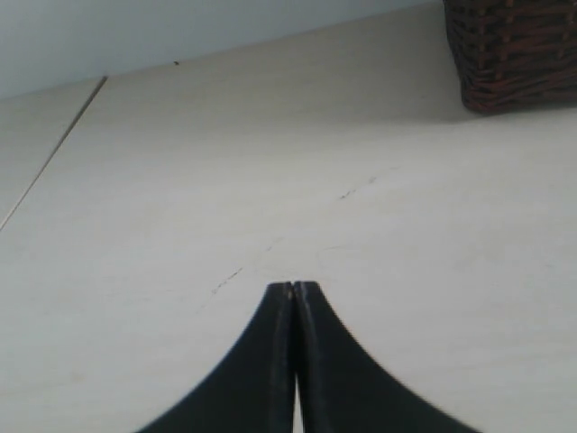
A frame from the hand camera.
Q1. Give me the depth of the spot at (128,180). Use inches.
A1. It's 18.7 in away.

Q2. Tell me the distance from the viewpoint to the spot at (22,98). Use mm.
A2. It's about 734 mm away.

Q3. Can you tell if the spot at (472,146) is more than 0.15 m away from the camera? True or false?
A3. True

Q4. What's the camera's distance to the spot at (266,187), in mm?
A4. I'd estimate 408 mm.

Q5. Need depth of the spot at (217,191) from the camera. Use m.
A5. The camera is 0.421 m from the spot at (217,191).

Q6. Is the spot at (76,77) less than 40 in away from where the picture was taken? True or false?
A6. True

